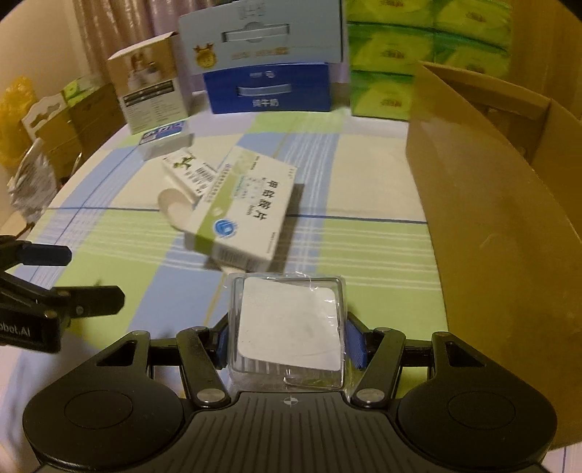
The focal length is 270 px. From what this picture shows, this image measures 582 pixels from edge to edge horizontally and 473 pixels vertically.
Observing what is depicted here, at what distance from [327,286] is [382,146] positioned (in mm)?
279

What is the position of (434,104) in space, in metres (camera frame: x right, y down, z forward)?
(0.127, -0.129, 0.190)

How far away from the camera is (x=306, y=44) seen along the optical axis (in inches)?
13.34

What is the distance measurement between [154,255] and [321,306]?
19.3 centimetres

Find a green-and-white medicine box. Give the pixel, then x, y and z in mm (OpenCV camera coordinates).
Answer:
[242, 214], at (-39, -30, 219)

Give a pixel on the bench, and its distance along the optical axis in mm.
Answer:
(356, 247), 233 mm

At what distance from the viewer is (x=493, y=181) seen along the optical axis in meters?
0.111

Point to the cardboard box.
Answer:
(487, 233)

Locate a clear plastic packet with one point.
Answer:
[287, 327]

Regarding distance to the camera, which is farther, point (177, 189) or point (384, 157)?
point (384, 157)

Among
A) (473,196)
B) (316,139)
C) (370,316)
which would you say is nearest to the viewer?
(473,196)

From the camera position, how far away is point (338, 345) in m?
0.117

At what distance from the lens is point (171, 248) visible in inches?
10.03

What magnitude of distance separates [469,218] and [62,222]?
1.636ft

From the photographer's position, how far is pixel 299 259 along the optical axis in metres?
0.231

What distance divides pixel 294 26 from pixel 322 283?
406mm

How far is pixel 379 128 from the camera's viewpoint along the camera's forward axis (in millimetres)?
373

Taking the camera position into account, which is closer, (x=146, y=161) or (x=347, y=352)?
(x=347, y=352)

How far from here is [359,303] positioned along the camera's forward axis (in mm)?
198

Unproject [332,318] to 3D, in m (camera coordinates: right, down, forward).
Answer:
(0.020, 0.032, 0.126)

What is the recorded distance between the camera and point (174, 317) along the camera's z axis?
203 mm
